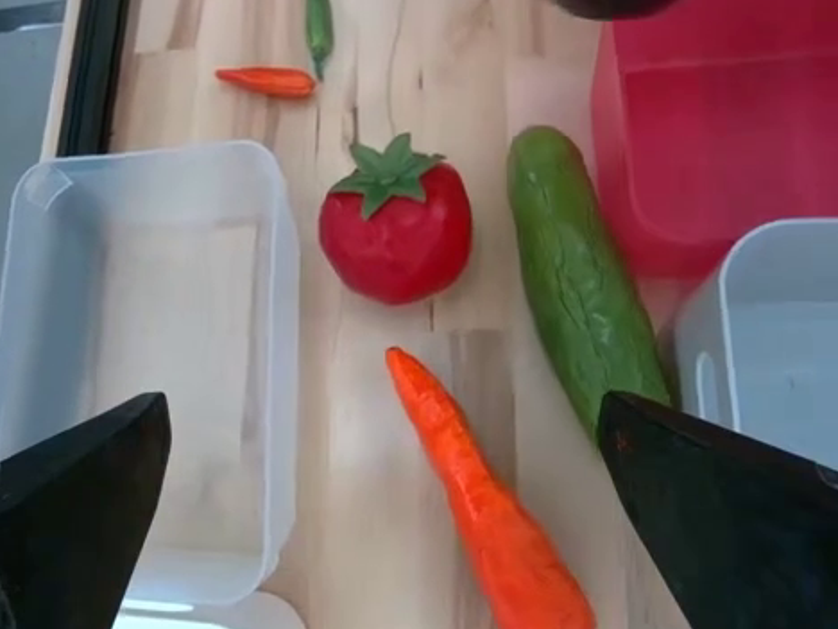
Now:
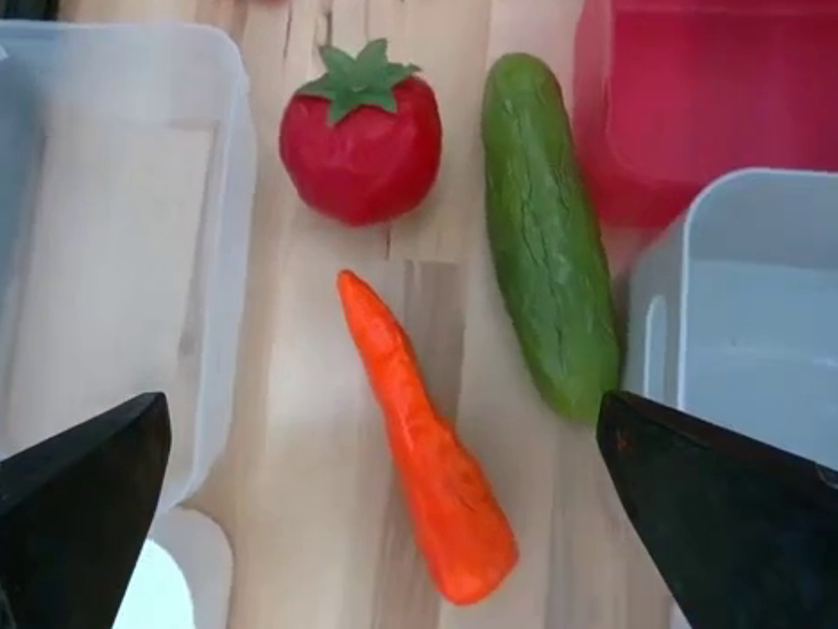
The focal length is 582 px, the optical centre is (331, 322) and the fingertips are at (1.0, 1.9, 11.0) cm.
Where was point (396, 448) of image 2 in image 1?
[459, 520]
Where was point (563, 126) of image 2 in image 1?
[587, 192]
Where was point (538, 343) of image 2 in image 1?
[589, 405]
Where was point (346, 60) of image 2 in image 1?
[374, 155]
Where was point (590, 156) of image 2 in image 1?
[617, 221]
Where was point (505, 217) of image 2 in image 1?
[542, 285]
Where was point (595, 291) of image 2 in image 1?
[640, 348]
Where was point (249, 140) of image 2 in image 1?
[292, 236]
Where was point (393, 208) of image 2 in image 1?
[432, 287]
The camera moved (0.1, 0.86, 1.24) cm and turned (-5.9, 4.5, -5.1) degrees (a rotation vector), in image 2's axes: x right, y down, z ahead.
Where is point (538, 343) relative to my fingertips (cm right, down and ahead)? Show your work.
Match in image 1: (589, 405)
Lens distortion: small
With the camera's turn undone = (589, 405) rotated by (5.9, -4.5, 5.1) degrees = (528, 363)
Parallax in y = 363 - 343 = 20 px
Pixels from centre = 363 - 322 = 41 px
Depth = (focal length * move down - pixels from centre * move ahead) / parallax = (582 * 0.86 - 41 * 1.24) / 20 = (500.52 - 50.84) / 20 = 449.68 / 20 = 22.5 cm
Right of the camera = (x - centre x) * depth / focal length = (538 - 331) * 22.5 / 582 = 8.0 cm
Down from the camera = (y - centre y) * depth / focal length = (343 - 322) * 22.5 / 582 = 0.8 cm
Offset = (right, down, depth) - fingertips = (8.0, 0.8, 22.5) - (1.0, 1.9, 11.0) = (7.0, -1.1, 11.5) cm
If I closed now, would that point be between the fingertips? no
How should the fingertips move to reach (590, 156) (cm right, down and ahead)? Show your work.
Match in image 1: (617, 221)
Lens distortion: small
With the camera's turn undone = (617, 221) rotated by (5.9, -4.5, 5.1) degrees = (578, 186)
Parallax in y = 186 - 156 = 30 px
Pixels from centre = 186 - 322 = -136 px
Depth = (focal length * move down - pixels from centre * move ahead) / parallax = (582 * 0.86 - (-136) * 1.24) / 30 = (500.52 - (-168.64)) / 30 = 669.16 / 30 = 22.3 cm
Right of the camera = (x - centre x) * depth / focal length = (590 - 331) * 22.3 / 582 = 9.9 cm
Down from the camera = (y - centre y) * depth / focal length = (156 - 322) * 22.3 / 582 = -6.4 cm
Offset = (right, down, depth) - fingertips = (9.9, -6.4, 22.3) - (1.0, 1.9, 11.0) = (8.9, -8.3, 11.3) cm
If I closed now, would that point be between the fingertips? no
